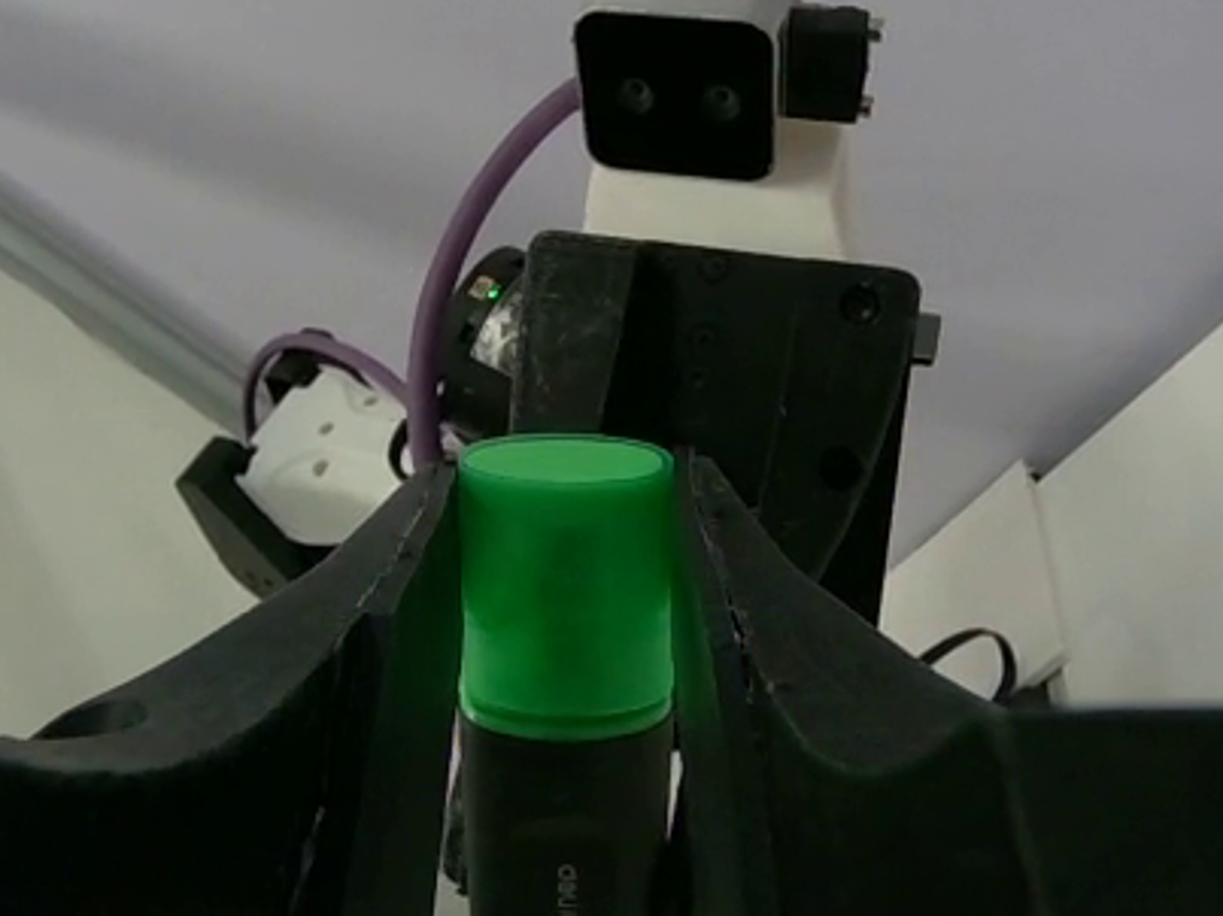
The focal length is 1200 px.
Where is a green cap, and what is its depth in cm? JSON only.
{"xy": [562, 517], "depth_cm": 13.3}
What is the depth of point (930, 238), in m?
0.683
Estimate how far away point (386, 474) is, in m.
0.443
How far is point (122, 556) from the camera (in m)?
0.885
